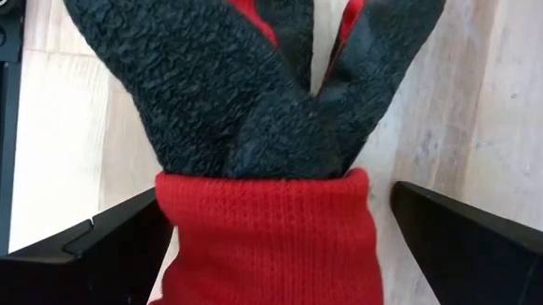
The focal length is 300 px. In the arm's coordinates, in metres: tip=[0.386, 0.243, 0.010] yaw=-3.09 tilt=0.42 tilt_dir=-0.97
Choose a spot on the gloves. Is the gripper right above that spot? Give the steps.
Gloves: pixel (263, 149)
Where the gripper would land: (284, 195)
Offset right in the image ≈ 0.002 m
Offset up in the image ≈ 0.017 m
Image right, in the arm's axes = (cos(yaw), sin(yaw)) = (cos(-3.09), sin(-3.09)) = (-0.999, -0.052)
Image up, in the arm's axes = (-sin(yaw), cos(yaw)) = (0.052, -0.999)
Move = offset right · image right + offset up · image up = 0.002 · (-0.999, -0.052) + 0.017 · (0.052, -0.999) = (-0.001, -0.017) m
Goal = tip + move = (0.386, 0.243) + (-0.001, -0.017) = (0.385, 0.226) m
Length of the move = √((-0.001)² + (-0.017)²) = 0.017 m
Lined up (within 0.02 m)? 0.017 < 0.02, so yes
